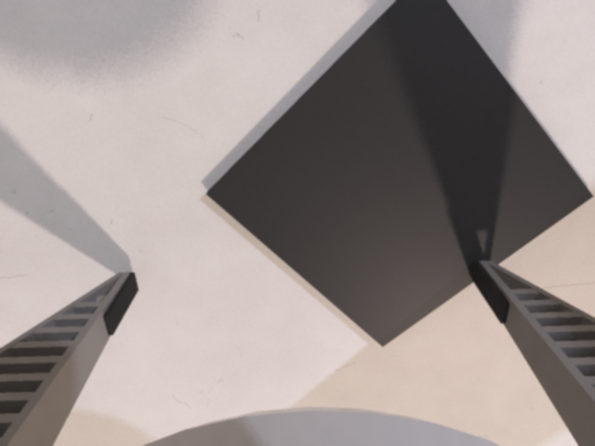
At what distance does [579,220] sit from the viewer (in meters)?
0.132

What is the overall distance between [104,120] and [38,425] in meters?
0.076

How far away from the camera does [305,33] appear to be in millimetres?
110

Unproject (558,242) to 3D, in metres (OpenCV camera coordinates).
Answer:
(0.081, 0.006, 0.136)

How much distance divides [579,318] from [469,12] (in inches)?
3.18

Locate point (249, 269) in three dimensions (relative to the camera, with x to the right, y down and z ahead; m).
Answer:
(-0.015, 0.015, 0.140)

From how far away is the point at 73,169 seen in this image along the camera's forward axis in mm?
125

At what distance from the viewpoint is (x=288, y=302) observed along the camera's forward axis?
0.476 feet

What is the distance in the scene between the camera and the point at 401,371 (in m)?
0.158

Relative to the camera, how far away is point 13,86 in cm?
11.6

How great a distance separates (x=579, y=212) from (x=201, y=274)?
0.118 meters

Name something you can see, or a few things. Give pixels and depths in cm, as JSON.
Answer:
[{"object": "tile", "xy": [402, 172], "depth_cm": 12.3}]

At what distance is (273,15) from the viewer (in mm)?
108

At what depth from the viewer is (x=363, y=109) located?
115 mm
